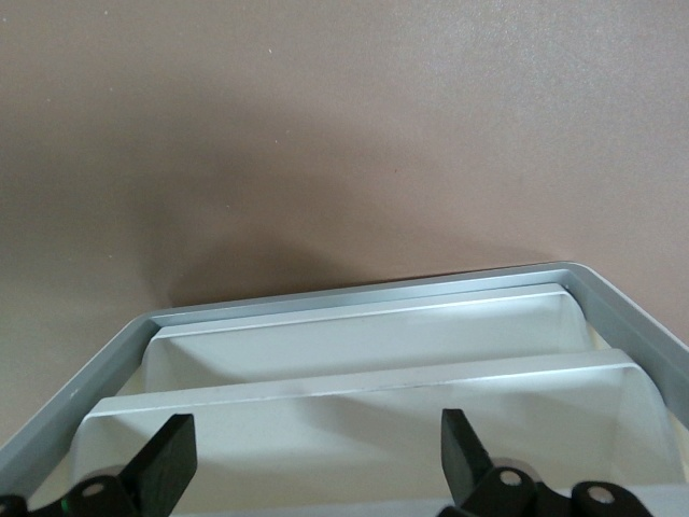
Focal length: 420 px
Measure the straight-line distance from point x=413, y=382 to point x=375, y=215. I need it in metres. I'd say 0.103 metres.
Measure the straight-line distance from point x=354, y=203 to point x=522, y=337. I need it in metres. I'd say 0.124 metres.
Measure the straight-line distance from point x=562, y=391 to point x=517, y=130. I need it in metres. I'd say 0.132 metres.
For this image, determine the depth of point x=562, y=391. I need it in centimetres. Depth: 17.4 centimetres.
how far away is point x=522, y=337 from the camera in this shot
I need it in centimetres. 23.8 centimetres, roughly.
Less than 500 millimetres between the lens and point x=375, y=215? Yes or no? Yes
